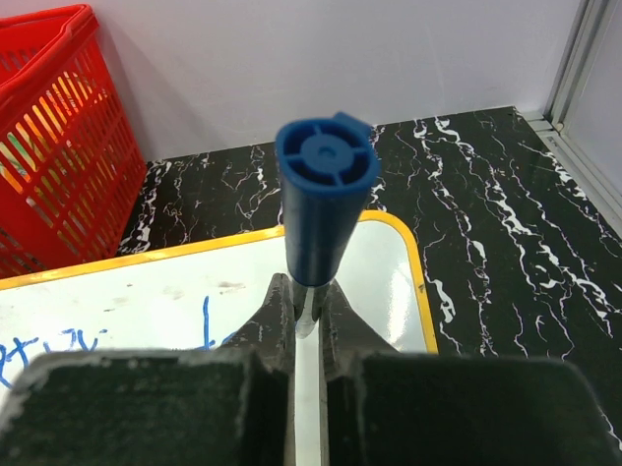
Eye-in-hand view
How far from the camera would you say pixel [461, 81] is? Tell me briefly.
Pixel [461, 81] sits about 23.1 in away.
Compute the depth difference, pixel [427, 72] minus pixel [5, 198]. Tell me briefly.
By about 9.5 in.
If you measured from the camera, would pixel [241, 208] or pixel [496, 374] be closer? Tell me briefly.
Pixel [496, 374] is in front.
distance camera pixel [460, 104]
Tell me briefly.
Close to 24.2 in.
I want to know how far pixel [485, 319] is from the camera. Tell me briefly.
14.8 in from the camera.
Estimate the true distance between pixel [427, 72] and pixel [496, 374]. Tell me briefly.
It comes to 24.3 in.
